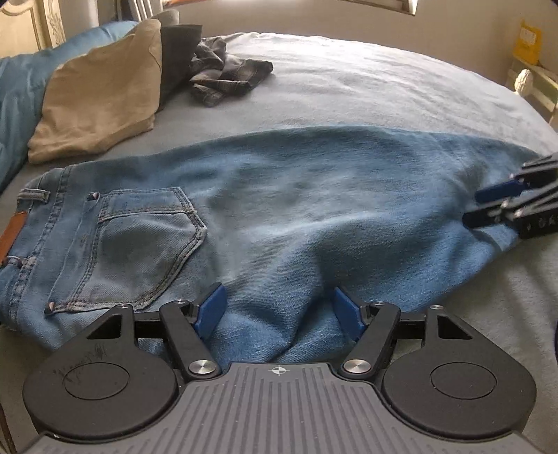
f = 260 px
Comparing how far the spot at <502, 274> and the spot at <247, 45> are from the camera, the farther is the spot at <247, 45>.
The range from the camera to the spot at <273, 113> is 11.6 inches.
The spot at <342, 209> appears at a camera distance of 7.6 inches.
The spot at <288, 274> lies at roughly 5.9 inches from the camera.
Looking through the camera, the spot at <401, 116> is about 11.9 inches away.
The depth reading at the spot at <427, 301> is 5.6 inches.
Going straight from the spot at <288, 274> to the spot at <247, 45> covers 24.7 inches.
